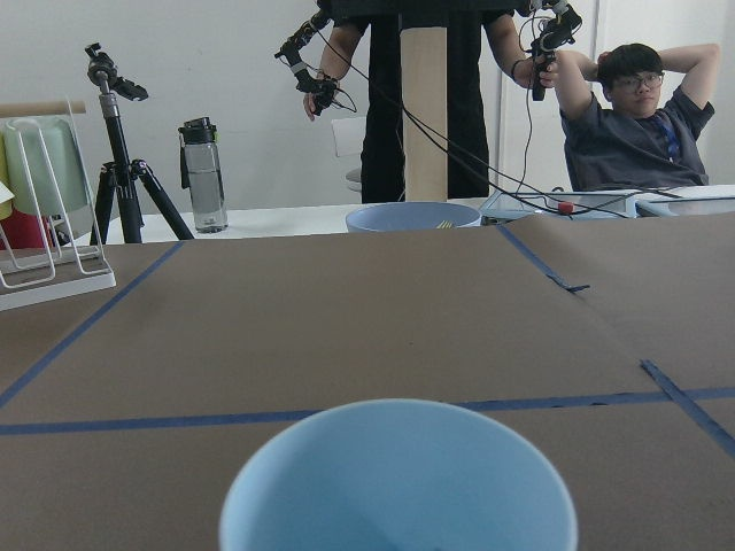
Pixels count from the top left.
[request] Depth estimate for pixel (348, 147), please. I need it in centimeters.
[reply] 204.8
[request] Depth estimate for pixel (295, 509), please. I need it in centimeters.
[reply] 16.9
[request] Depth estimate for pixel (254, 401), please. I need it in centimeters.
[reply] 32.1
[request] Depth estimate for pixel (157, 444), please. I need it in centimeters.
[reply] 28.6
